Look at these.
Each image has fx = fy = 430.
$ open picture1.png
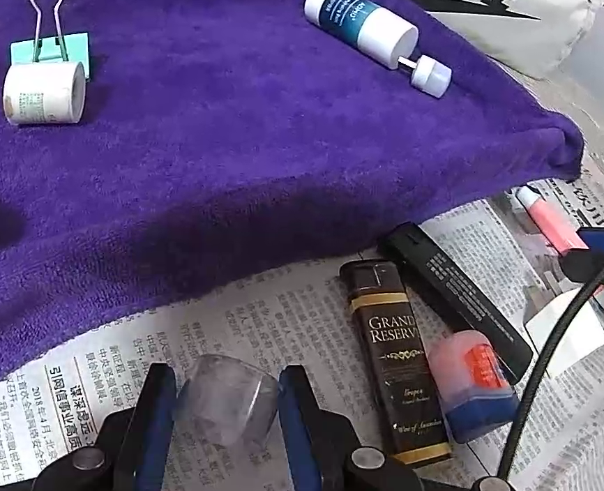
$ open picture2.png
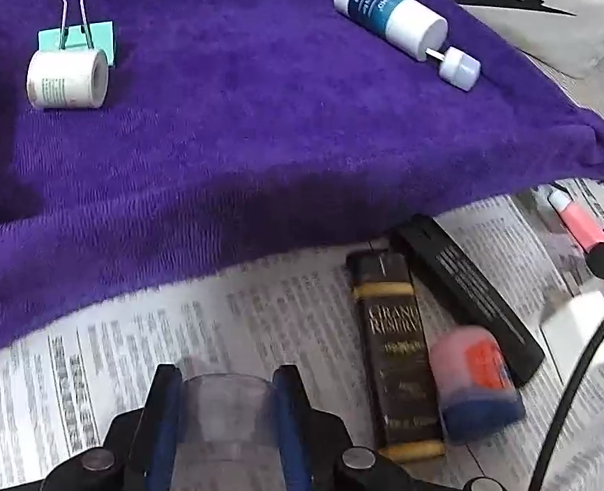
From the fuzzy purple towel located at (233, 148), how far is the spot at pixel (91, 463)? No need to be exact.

0.14 metres

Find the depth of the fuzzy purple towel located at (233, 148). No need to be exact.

0.18 metres

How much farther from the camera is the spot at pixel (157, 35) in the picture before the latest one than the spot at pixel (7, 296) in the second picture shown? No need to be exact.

0.13 metres

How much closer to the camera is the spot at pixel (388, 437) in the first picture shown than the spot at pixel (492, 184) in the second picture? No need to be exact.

0.07 metres

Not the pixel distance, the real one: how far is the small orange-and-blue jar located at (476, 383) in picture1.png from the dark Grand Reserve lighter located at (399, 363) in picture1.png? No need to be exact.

0.03 metres

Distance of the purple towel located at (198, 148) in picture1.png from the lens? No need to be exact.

0.18 metres

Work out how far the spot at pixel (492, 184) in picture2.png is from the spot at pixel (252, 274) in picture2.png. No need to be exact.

0.12 metres

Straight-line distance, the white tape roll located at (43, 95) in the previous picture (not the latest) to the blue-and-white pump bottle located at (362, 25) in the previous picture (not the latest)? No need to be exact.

0.20 metres

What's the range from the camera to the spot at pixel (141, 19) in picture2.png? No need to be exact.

0.23 metres

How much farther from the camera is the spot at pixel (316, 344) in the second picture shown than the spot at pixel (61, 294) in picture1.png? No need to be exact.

0.04 metres

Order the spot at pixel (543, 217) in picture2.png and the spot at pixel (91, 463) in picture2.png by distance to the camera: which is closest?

the spot at pixel (91, 463) in picture2.png

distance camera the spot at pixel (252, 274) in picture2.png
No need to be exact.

0.15 metres

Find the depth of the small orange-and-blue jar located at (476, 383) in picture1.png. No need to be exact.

0.12 metres

